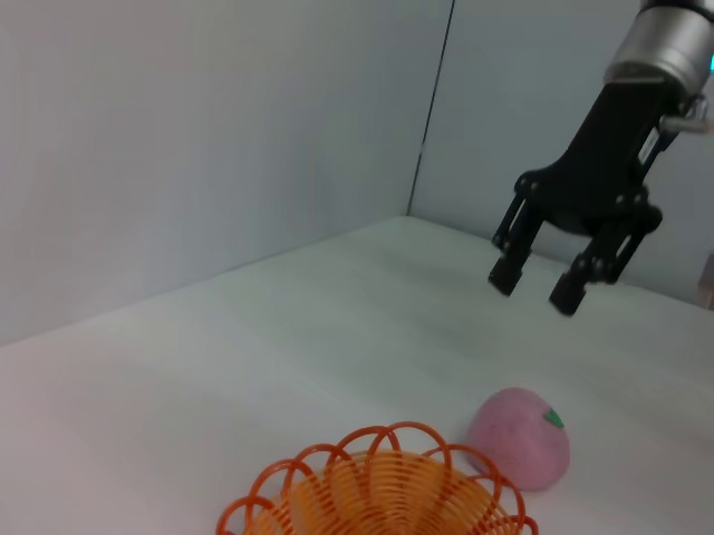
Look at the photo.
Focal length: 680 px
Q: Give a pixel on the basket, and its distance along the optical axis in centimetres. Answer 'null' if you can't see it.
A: (x=367, y=495), 34.5 cm
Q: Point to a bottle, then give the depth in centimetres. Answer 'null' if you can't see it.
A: null
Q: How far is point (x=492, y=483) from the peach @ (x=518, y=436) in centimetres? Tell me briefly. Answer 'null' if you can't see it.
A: About 3.5 cm, straight-line.
